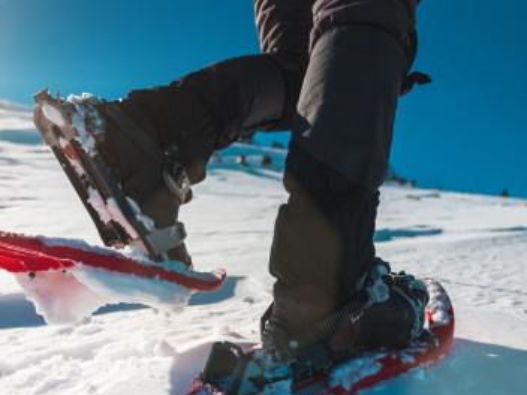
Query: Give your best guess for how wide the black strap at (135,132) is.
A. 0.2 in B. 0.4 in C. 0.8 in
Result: C
